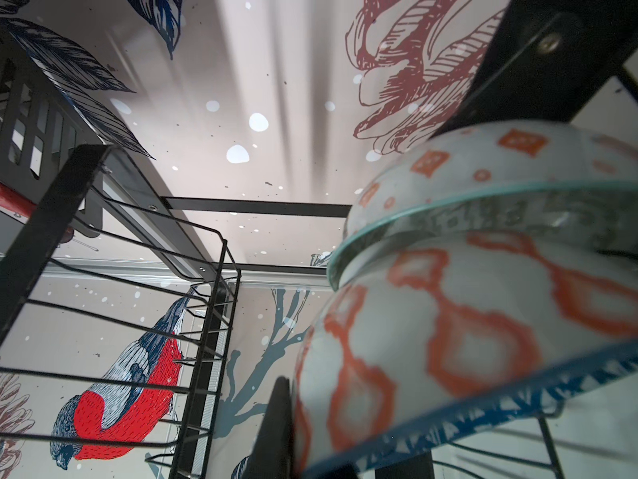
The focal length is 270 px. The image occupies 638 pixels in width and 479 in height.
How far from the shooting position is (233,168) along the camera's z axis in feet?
1.195

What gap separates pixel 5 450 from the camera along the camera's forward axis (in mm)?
494

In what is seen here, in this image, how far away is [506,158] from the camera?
0.237 feet

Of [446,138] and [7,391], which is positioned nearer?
[446,138]

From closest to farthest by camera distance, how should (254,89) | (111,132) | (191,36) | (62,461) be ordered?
(191,36)
(254,89)
(111,132)
(62,461)

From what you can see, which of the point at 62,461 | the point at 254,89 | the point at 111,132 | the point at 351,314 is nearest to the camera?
the point at 351,314

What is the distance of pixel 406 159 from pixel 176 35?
9.79 inches

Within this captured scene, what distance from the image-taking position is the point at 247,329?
0.608 metres

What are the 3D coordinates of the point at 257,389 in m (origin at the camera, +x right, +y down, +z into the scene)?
(-0.131, 0.296, 0.561)

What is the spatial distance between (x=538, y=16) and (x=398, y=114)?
0.202 metres

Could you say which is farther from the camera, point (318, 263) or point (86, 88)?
point (318, 263)

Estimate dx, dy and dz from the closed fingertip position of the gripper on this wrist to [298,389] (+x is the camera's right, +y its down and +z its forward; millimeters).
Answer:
(3, -11, -21)

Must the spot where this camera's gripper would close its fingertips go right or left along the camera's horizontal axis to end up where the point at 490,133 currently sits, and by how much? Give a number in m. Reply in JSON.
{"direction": "right", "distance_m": 0.057}

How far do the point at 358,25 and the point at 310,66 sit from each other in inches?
1.99

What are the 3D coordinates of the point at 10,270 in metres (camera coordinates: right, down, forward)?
(-0.116, 0.011, 0.091)

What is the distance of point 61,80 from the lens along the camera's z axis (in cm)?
25.9

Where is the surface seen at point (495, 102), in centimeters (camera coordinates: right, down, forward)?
(6.9, -5.0, 11.1)

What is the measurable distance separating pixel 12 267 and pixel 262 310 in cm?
55.4

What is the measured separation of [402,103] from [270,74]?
0.133 m

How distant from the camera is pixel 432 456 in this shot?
24.0 cm

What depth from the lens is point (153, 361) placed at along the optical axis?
0.572 meters

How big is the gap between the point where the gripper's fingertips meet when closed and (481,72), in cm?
12.9

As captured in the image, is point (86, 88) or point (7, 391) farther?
point (7, 391)

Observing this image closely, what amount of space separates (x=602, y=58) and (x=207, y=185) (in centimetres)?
40.4

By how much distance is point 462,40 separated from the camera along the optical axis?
0.729 feet

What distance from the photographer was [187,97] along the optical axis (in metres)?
0.276

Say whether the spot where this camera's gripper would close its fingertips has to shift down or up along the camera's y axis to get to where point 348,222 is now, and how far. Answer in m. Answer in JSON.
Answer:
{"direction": "up", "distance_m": 0.056}
